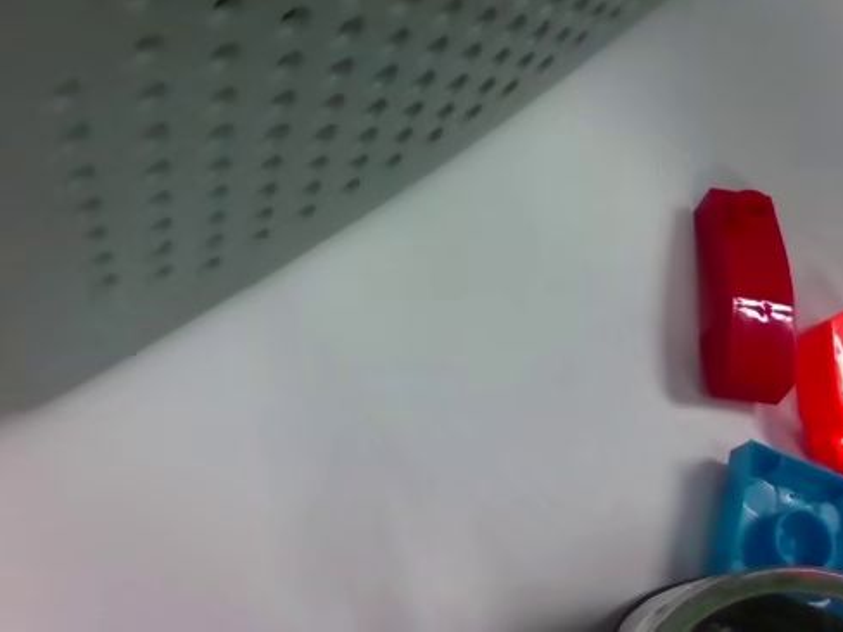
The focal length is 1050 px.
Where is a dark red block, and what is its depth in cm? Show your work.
Pixel: (747, 299)
Edge pixels: (741, 193), (750, 401)
Apparent span = √((750 − 741)² + (401 − 193)²) = 208 px
Real span ≈ 4.8 cm
Depth = focal length × real span ÷ apparent span = 1050 × 4.8 ÷ 208 = 24.2 cm
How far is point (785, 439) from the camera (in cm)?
23.3
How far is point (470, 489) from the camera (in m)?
0.219
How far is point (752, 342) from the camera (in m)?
0.226
